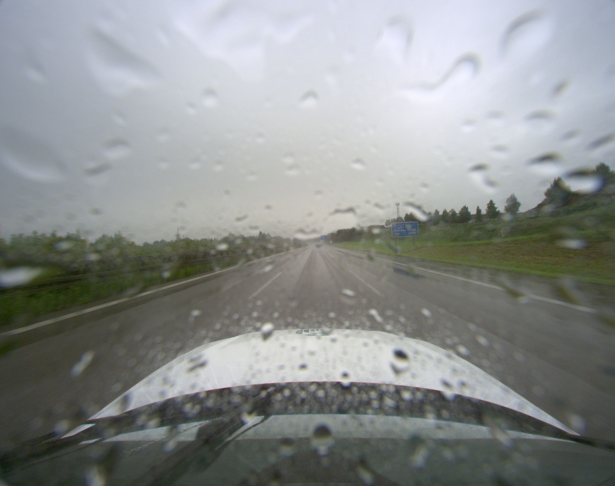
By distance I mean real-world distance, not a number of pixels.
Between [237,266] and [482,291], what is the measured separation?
45.4ft

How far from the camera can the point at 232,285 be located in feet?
27.6

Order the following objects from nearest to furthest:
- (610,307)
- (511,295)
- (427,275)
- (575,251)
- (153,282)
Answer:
(610,307), (511,295), (153,282), (575,251), (427,275)

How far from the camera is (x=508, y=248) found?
54.2 ft

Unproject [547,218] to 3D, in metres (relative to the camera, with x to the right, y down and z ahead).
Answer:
(35.70, -3.50, 34.88)

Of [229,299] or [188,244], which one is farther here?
[188,244]

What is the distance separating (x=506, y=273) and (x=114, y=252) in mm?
16213

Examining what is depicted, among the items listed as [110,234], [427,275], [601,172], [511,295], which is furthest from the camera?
[601,172]

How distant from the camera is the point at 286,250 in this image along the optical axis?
5002 cm

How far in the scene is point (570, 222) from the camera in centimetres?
3132

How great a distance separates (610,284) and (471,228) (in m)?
47.0

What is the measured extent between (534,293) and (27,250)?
42.2ft

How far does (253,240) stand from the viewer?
25.5 meters

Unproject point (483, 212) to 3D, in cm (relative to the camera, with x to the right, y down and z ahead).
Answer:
(3588, -605, 4807)

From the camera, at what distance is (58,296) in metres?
5.89

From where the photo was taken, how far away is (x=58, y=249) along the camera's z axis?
6.41 metres

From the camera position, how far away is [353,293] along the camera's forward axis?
6.63 meters

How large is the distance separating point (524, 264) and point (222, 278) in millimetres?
16706

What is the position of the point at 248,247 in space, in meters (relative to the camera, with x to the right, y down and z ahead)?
(-6.85, 0.62, 24.95)

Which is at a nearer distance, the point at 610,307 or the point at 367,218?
the point at 610,307

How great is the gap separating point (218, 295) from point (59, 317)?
3.29 meters

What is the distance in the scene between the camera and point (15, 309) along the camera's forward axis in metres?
4.87
